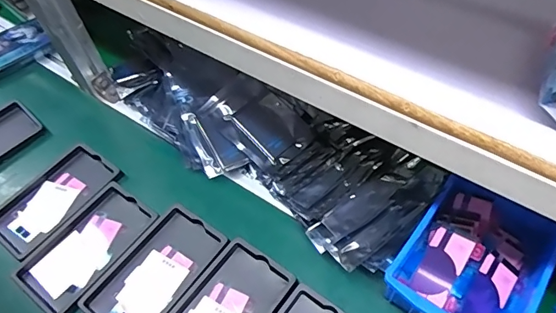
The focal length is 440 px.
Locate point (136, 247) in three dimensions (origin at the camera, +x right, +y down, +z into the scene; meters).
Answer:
(-0.171, 0.110, 0.535)

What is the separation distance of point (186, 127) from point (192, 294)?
0.741ft

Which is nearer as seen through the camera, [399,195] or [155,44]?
[399,195]

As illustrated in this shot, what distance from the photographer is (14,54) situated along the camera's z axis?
744mm

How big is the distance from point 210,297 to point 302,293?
0.105 m

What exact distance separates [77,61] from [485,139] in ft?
1.934

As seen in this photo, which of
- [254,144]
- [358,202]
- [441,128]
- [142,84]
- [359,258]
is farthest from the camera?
[142,84]

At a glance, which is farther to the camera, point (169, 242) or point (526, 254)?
point (169, 242)

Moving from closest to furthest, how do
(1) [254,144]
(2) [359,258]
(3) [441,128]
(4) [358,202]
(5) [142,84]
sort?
(3) [441,128] → (2) [359,258] → (4) [358,202] → (1) [254,144] → (5) [142,84]

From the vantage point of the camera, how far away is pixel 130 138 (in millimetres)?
628

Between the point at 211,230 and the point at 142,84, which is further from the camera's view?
the point at 142,84

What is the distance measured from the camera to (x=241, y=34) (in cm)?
41.8

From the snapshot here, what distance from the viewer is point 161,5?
1.507 feet

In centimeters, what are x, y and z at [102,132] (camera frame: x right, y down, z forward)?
(-25.4, -3.5, 64.2)

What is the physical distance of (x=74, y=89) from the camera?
71.7 cm

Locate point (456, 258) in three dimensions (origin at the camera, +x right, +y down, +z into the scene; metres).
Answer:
(0.194, 0.111, 0.469)

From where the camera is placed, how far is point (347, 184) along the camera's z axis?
0.525 meters

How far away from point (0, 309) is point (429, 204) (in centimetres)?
49.4

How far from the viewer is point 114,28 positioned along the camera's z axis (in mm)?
899

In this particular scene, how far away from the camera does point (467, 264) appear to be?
0.467 metres

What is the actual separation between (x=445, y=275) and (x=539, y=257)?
0.110 m

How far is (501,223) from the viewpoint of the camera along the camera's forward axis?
509 millimetres

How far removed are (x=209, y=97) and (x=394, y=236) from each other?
31.4 centimetres
